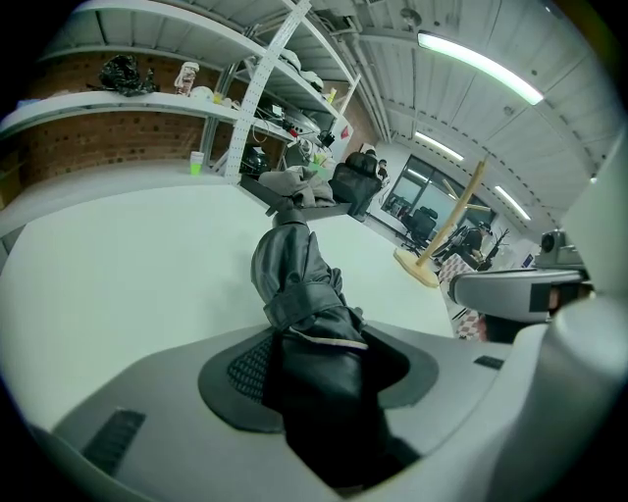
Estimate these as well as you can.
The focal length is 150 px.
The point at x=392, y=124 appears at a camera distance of three hundred fifteen centimetres.
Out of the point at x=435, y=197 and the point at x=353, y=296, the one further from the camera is the point at x=435, y=197.
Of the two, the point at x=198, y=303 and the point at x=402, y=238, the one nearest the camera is the point at x=198, y=303.
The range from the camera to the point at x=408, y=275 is thirty-two centimetres.
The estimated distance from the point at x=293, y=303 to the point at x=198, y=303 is nine centimetres.
